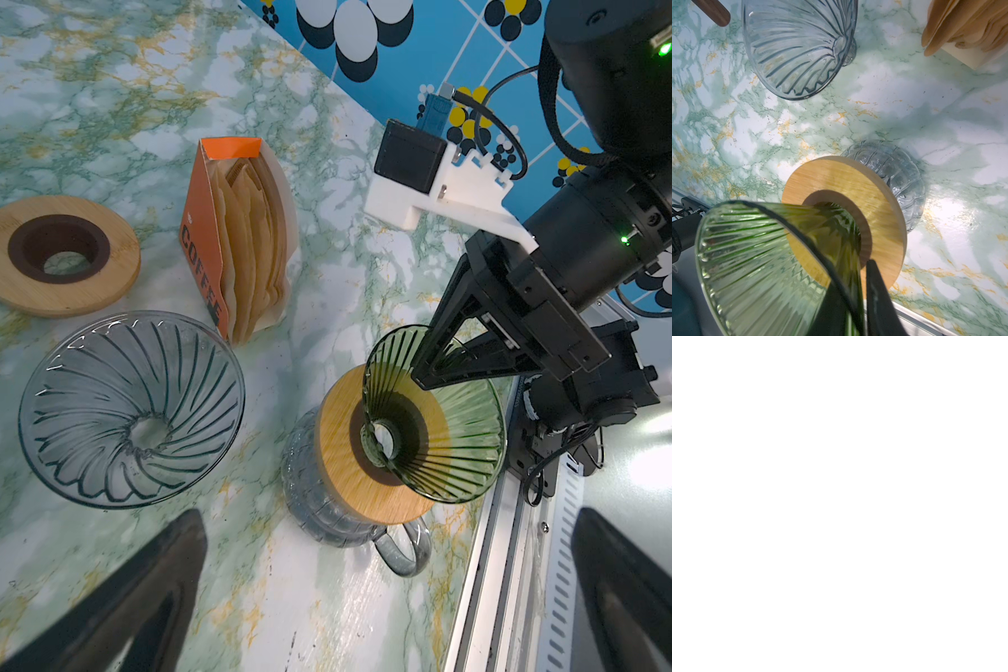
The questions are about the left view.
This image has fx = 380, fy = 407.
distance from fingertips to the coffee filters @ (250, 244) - 0.251 m
